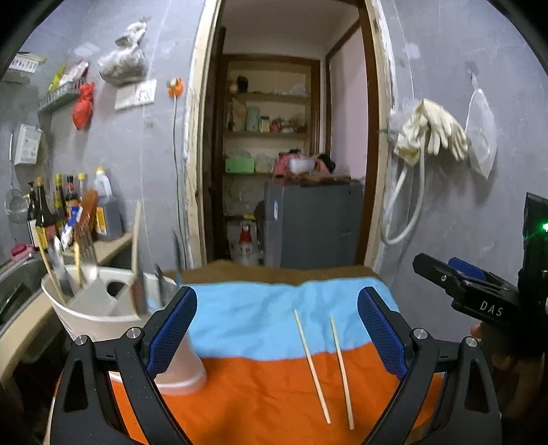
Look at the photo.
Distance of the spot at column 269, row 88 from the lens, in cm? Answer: 171.0cm
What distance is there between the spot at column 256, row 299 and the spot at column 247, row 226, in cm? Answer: 135.5cm
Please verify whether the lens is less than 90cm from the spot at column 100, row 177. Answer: yes
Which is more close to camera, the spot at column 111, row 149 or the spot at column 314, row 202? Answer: the spot at column 111, row 149
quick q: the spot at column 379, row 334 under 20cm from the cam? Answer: yes
